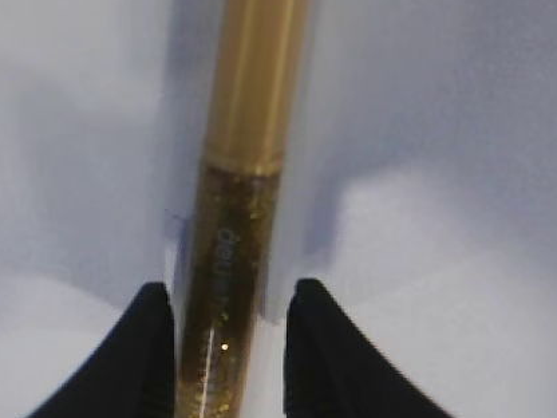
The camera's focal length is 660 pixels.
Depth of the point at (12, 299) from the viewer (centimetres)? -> Around 13.1 cm
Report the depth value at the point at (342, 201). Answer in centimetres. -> Around 12.3 cm
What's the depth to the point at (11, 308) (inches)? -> Around 5.2 in
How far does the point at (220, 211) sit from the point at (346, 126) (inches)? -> Around 1.1 in
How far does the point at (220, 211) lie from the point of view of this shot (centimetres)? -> Around 11.4 cm
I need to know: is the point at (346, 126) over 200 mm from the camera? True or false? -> False
